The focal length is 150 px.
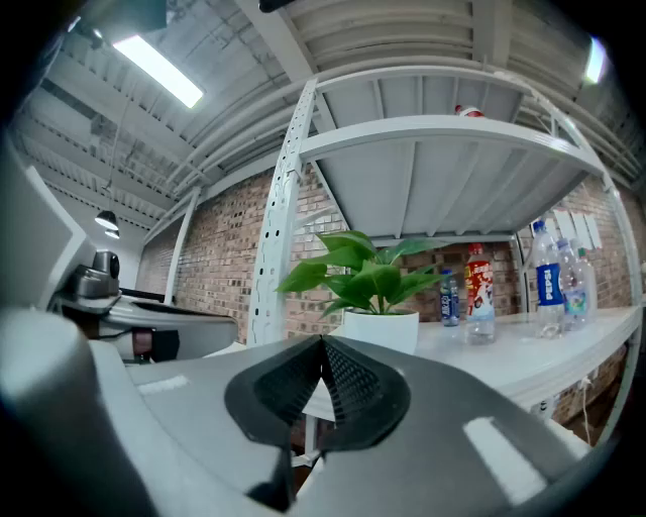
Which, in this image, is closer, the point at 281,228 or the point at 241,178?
the point at 281,228

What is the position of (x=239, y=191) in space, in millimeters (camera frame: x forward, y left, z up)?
(1453, 920, 736)

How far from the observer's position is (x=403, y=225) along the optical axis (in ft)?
1.987

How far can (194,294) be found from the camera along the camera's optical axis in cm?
132.5

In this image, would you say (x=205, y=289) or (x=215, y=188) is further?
(x=215, y=188)

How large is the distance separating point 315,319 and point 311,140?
795 mm

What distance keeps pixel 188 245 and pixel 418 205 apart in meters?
2.478

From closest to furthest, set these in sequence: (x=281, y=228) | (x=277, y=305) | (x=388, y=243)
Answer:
(x=277, y=305), (x=281, y=228), (x=388, y=243)

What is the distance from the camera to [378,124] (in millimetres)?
216

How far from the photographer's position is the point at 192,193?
6.051 feet

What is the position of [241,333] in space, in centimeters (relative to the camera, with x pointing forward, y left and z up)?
(96.9, 60.3, -54.6)

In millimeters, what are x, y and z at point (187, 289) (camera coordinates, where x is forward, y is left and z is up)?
(1419, 1613, -356)

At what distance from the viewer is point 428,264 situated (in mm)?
675

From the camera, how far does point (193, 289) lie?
1.356m

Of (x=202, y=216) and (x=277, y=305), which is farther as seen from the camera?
(x=202, y=216)

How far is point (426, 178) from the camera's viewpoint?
33.3 centimetres

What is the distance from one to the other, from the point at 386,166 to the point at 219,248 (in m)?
1.542

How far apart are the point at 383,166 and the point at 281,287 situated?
1.146 feet

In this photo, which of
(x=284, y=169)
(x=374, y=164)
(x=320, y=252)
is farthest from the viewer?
(x=320, y=252)

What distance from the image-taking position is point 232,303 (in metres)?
1.073

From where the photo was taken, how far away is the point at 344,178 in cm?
37.2

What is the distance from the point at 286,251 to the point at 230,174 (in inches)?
92.72

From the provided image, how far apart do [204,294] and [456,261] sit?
1971 millimetres
